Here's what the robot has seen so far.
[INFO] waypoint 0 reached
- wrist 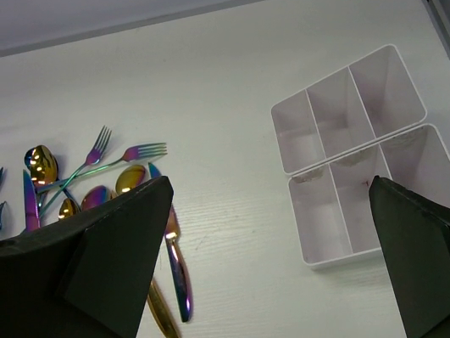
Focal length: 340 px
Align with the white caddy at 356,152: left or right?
Going by the photo, right.
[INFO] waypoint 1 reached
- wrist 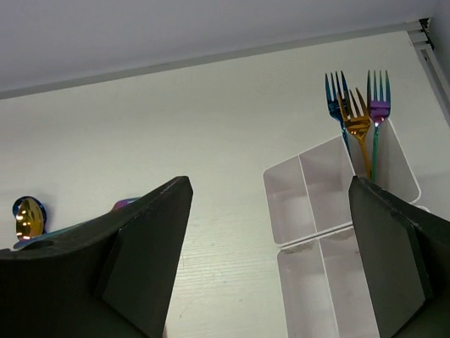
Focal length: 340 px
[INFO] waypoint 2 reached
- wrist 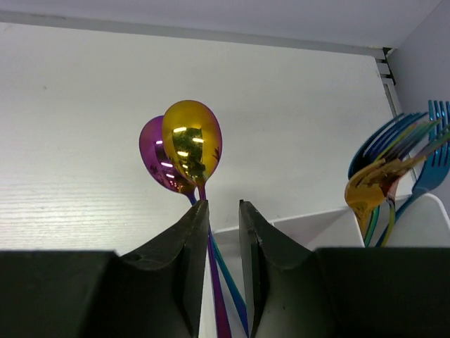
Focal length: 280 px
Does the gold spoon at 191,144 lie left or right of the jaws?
I'd say left.
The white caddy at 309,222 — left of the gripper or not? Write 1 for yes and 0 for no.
0
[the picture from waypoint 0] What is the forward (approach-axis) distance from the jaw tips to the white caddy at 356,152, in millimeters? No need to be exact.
Looks like 125 millimeters.
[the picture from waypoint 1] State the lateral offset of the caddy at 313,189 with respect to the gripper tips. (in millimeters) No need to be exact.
Looks like 60 millimeters to the right.
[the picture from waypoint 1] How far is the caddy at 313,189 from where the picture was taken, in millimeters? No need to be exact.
Roughly 445 millimeters.
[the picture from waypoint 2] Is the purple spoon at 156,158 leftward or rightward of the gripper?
Left, as far as I can tell.
